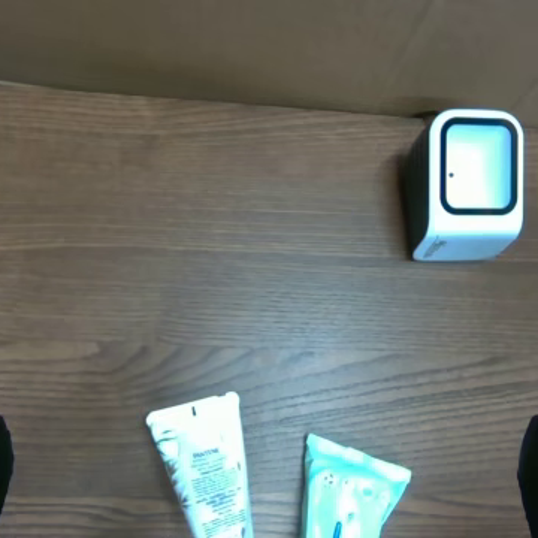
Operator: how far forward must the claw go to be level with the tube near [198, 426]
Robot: 22.0 cm
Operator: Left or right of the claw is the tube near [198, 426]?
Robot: Left
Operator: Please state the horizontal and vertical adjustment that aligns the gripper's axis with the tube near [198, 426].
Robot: Left: 4.6 cm / down: 20.9 cm
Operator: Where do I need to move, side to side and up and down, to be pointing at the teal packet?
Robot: Right: 8.0 cm / down: 25.3 cm
